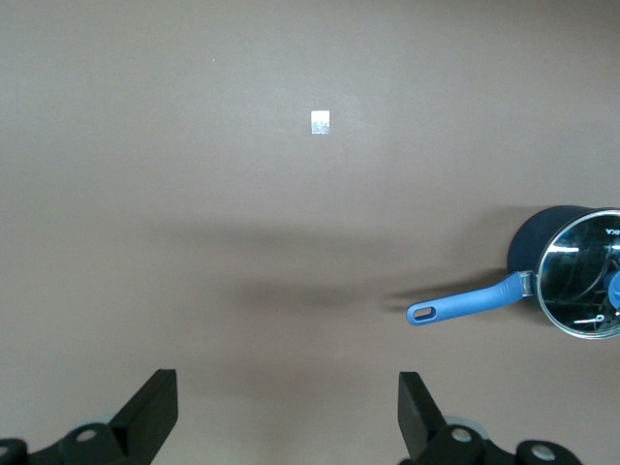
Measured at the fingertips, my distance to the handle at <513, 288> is 16.3 inches.
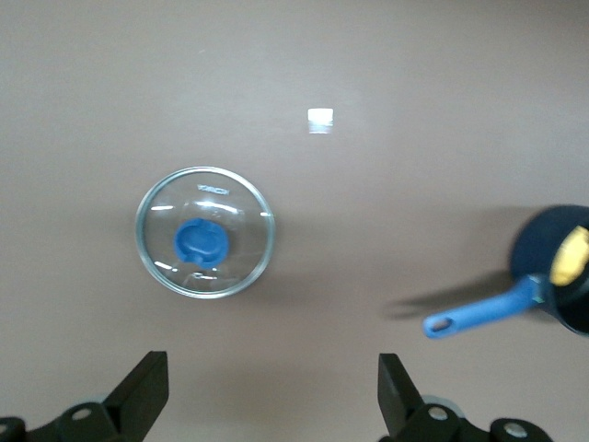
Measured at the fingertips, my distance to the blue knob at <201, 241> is 10.4 inches.
